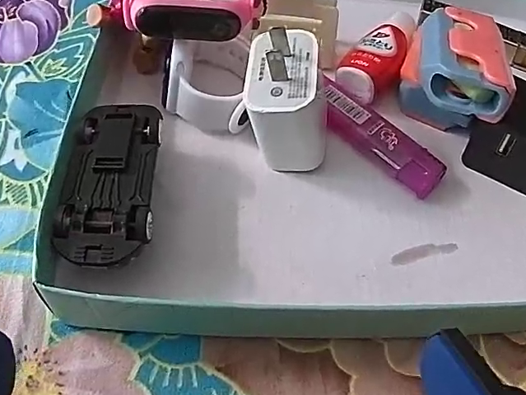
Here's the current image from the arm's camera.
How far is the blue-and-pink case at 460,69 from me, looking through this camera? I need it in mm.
About 186 millimetres from the camera.
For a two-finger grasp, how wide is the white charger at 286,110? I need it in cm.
2.9 centimetres, roughly.
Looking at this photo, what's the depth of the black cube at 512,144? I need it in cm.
About 19.6 centimetres from the camera.
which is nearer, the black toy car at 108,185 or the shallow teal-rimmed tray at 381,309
It's the shallow teal-rimmed tray.
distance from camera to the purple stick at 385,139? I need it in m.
0.212 metres from the camera.
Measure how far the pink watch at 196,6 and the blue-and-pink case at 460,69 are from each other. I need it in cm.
Estimated: 11.4 centimetres.
